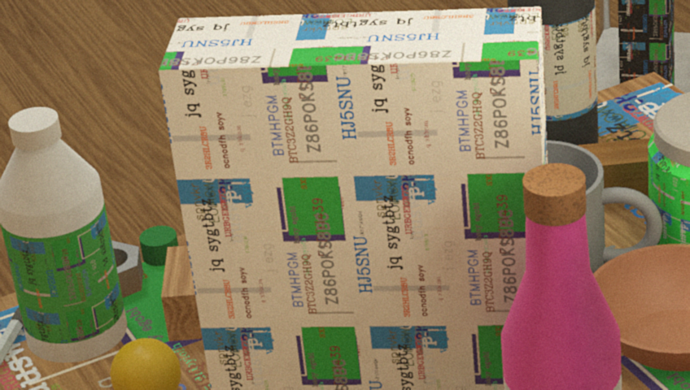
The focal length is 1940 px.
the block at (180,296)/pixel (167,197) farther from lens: pixel (167,197)
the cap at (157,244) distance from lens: 1.31 m
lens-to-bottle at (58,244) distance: 1.19 m
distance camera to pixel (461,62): 0.94 m
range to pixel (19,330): 1.26 m
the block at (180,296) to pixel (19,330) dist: 0.12 m
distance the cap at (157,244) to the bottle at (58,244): 0.13 m
